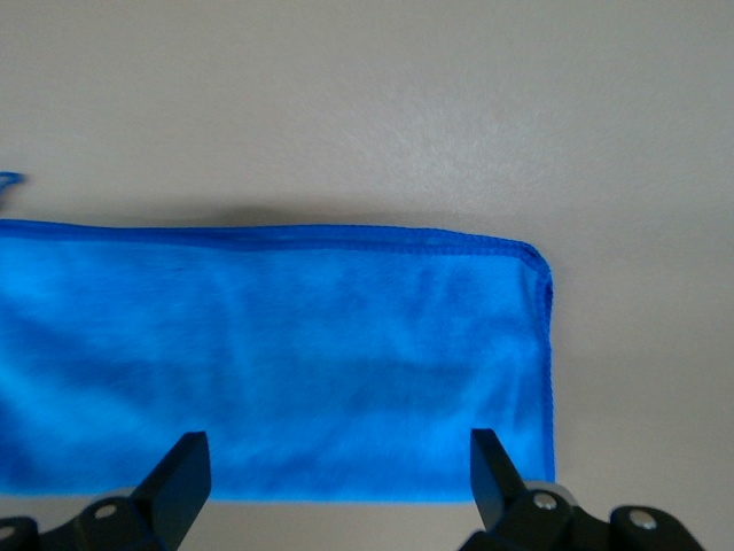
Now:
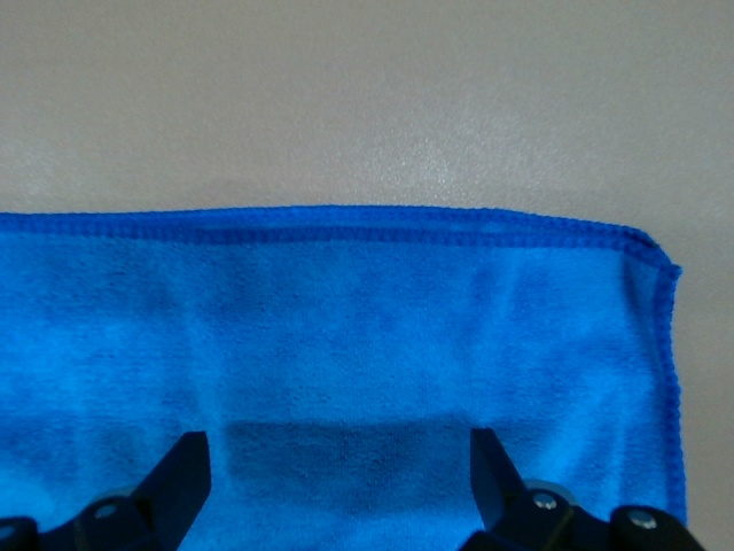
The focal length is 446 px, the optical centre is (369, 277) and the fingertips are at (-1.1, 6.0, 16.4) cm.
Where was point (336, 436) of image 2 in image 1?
[326, 378]
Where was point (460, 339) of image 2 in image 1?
[409, 315]
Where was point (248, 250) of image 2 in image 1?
[268, 255]
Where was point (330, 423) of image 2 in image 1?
[323, 369]
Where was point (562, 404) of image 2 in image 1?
[477, 359]
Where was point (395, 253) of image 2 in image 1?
[366, 258]
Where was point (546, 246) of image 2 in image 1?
[468, 254]
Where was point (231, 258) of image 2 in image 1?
[256, 260]
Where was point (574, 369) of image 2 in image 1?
[485, 336]
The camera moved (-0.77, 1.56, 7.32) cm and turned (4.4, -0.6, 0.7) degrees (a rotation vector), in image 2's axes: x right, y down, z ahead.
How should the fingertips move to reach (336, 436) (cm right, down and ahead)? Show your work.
Same point in image 1: (326, 378)
Lens distortion: small
Without the rotation = (326, 378) rotated by (-4.4, 0.6, -0.7) degrees = (331, 415)
Disparity in y = 415 − 436 = -21 px
Pixels from centre = 415 − 277 = 138 px
Depth = (focal length × move down − pixels from centre × move ahead) ÷ disparity = (446 × 1.56 − 138 × 7.32) ÷ (-21) = (695.76 − 1010.16) ÷ (-21) = -314.4 ÷ (-21) = 15.0 cm
Right of the camera = (x − centre x) × depth ÷ focal length = (336 − 369) × 15.0 ÷ 446 = -1.1 cm
Down from the camera = (y − centre y) × depth ÷ focal length = (436 − 277) × 15.0 ÷ 446 = 5.3 cm
Offset = (right, down, depth) − fingertips = (-1.1, 5.3, 15.0) − (-1.1, 6.0, 16.4) = (0.0, -0.7, -1.4) cm
Between the fingers? yes
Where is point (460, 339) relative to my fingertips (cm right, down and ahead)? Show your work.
Same point in image 1: (409, 315)
Lens distortion: small
Without the rotation = (409, 315) rotated by (-4.4, 0.6, -0.7) degrees = (415, 349)
Disparity in x = 415 − 460 = -45 px
Pixels from centre = 415 − 369 = 46 px
Depth = (focal length × move right − pixels from centre × move ahead) ÷ disparity = (446 × (-0.77) − 46 × 7.32) ÷ (-45) = (-343.42 − 336.72) ÷ (-45) = -680.14 ÷ (-45) = 15.1 cm
Right of the camera = (x − centre x) × depth ÷ focal length = (460 − 369) × 15.1 ÷ 446 = 3.1 cm
Down from the camera = (y − centre y) × depth ÷ focal length = (339 − 277) × 15.1 ÷ 446 = 2.1 cm
Offset = (right, down, depth) − fingertips = (3.1, 2.1, 15.1) − (-1.1, 6.0, 16.4) = (4.2, -3.9, -1.3) cm
Between the fingers? no
